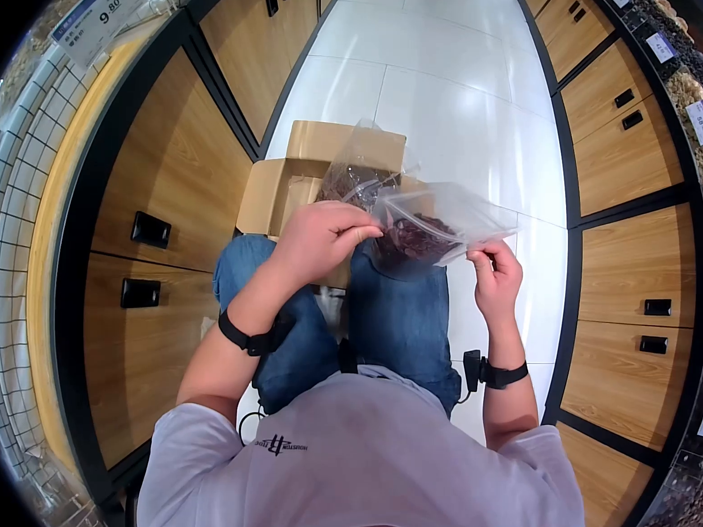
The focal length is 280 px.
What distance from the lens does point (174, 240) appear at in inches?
19.73

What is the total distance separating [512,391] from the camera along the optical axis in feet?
1.123

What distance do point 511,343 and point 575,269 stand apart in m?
0.852

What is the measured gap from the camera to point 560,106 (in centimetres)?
94.6

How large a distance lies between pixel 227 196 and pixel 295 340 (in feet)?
1.533

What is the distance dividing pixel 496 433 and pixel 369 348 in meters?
0.274

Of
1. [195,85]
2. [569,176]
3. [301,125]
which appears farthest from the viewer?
[569,176]

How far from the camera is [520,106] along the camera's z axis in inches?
39.44

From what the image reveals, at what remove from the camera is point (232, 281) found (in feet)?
1.460

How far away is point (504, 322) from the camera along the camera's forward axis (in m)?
0.339

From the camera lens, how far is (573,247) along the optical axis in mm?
893

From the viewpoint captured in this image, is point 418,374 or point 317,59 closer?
point 418,374

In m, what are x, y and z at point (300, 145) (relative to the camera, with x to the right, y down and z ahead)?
(-0.160, -0.355, 0.773)

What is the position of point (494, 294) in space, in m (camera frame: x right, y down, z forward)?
(0.188, 0.040, 0.331)

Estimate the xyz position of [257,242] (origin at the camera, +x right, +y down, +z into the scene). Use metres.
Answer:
(-0.163, -0.037, 0.463)

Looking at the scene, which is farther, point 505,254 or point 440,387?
point 440,387

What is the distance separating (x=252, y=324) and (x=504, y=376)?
0.361m

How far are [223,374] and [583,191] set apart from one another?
129.1 centimetres

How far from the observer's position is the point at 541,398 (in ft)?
2.846

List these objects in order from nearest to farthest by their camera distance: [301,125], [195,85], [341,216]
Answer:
[341,216]
[195,85]
[301,125]

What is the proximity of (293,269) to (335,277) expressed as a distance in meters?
0.487

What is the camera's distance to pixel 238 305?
31.7 cm
